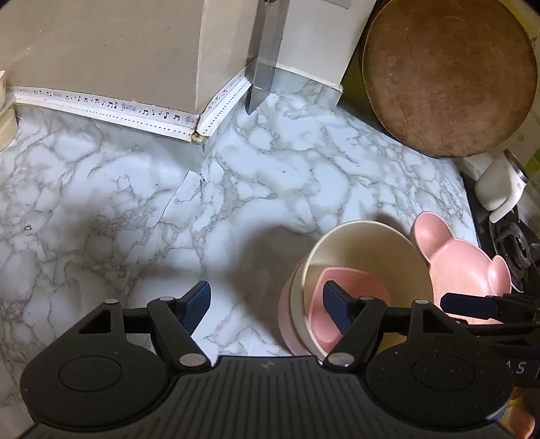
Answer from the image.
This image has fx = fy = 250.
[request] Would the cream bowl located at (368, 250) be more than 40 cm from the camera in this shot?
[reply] nope
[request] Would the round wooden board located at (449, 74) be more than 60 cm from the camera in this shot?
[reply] nope
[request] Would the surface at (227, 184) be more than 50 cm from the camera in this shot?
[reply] nope
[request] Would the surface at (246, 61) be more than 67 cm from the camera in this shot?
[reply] nope
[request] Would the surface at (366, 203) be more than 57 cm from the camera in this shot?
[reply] nope
